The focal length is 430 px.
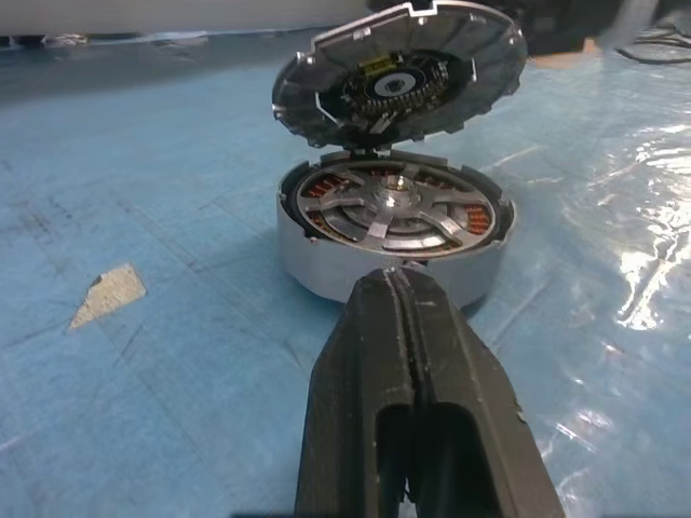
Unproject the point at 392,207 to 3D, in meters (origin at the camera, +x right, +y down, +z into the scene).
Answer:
(0.018, -0.020, 0.160)

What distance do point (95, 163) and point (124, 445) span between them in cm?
21.0

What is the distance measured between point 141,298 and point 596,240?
0.209 metres

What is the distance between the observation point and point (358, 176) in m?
0.177

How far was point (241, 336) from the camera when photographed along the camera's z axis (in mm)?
148

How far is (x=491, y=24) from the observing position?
122 mm

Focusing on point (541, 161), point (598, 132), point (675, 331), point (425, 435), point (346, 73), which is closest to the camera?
point (425, 435)

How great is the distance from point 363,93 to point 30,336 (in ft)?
0.468

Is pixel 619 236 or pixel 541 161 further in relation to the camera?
pixel 541 161

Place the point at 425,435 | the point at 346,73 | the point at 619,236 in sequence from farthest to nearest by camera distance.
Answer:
the point at 619,236
the point at 346,73
the point at 425,435

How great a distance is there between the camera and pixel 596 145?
1.081 ft

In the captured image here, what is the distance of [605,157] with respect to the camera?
307 mm

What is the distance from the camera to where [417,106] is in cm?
16.3

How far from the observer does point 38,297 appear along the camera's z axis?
162 millimetres

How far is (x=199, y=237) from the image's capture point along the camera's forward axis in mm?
199

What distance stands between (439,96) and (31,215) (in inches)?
7.97

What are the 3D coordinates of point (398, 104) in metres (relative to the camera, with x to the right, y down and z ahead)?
(0.021, -0.059, 0.160)

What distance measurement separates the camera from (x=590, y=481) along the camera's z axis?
0.109 m

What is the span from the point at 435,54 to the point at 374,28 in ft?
0.094

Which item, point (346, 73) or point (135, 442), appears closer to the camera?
point (135, 442)

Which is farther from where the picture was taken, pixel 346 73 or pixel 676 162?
pixel 676 162

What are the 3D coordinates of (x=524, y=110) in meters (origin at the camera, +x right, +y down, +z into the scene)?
(0.169, -0.142, 0.397)

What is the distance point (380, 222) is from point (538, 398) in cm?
7.6
